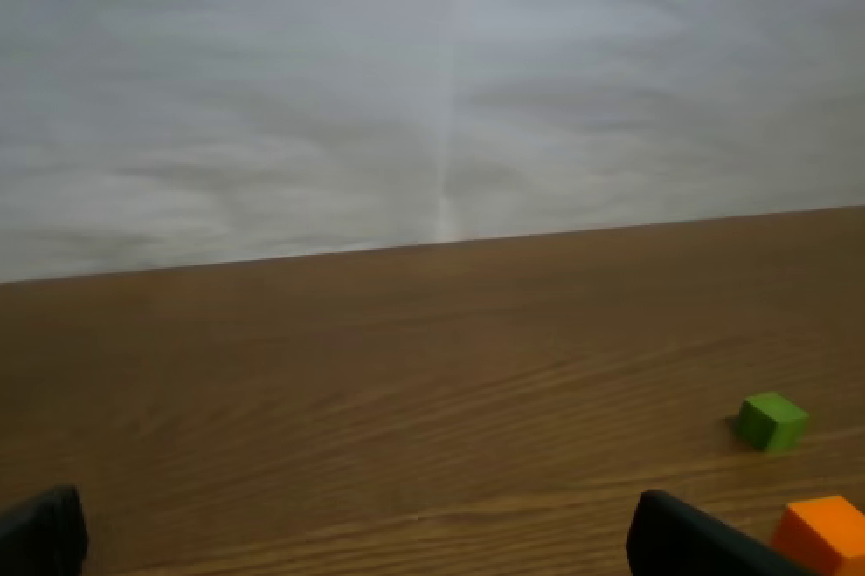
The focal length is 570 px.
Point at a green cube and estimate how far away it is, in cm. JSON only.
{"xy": [773, 419], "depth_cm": 35.5}
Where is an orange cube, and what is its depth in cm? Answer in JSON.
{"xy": [837, 536], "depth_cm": 21.8}
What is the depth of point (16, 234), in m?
0.572
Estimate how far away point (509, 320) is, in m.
0.517
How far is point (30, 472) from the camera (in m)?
0.352
